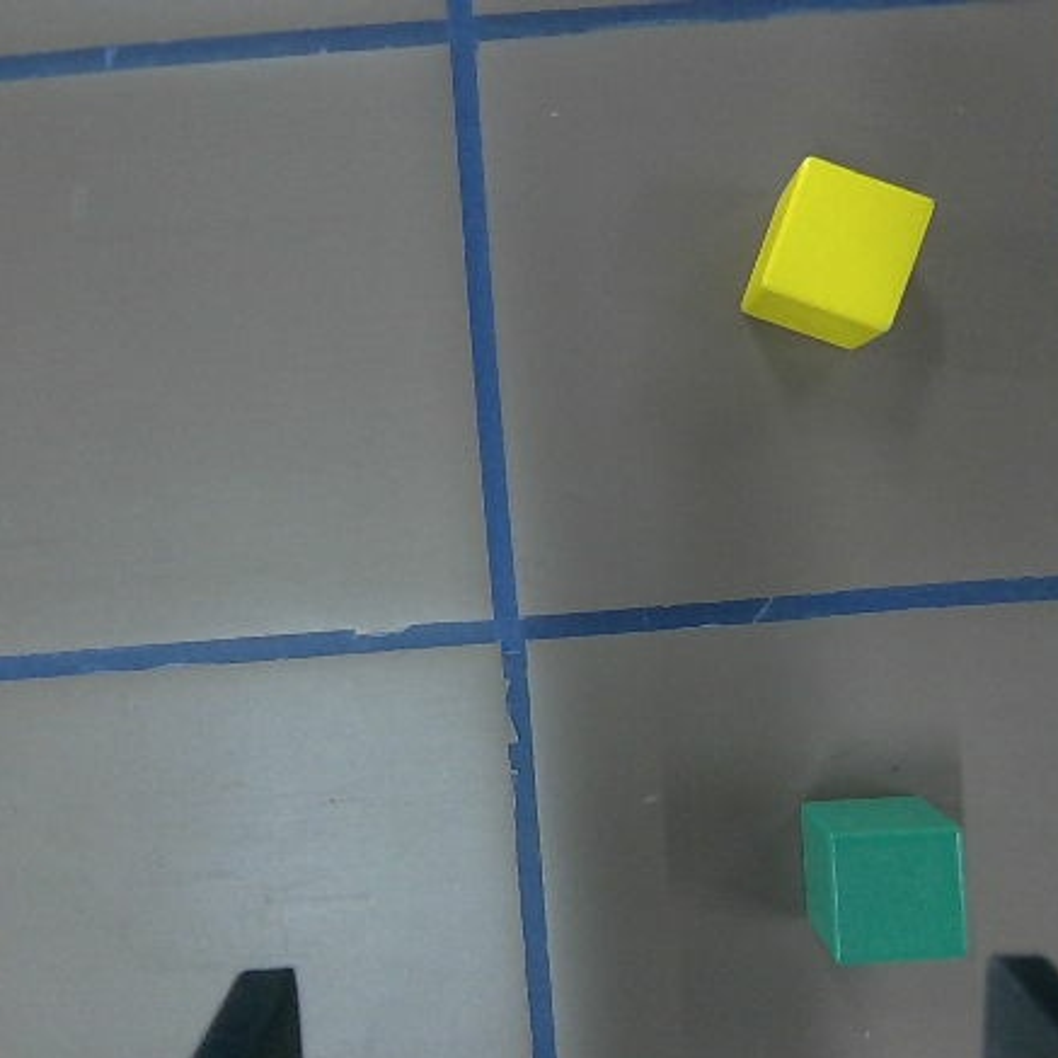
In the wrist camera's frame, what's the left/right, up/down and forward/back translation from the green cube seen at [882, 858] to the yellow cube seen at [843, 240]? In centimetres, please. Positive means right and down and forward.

-1.8, -22.2, -1.5

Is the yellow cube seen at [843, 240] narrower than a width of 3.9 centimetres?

no

